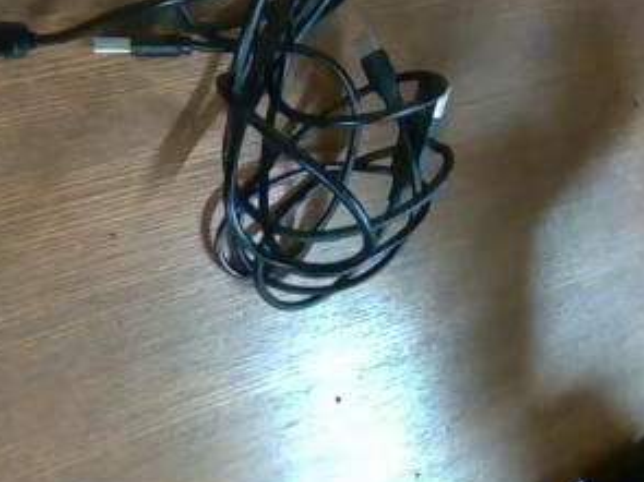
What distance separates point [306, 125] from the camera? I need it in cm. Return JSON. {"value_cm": 27.6}
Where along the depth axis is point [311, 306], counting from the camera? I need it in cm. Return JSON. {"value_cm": 31.3}
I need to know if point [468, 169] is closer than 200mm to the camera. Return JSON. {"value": false}
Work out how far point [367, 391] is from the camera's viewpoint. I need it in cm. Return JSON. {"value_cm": 33.9}
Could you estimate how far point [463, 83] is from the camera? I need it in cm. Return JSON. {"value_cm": 32.4}
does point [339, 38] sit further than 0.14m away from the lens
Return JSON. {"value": true}
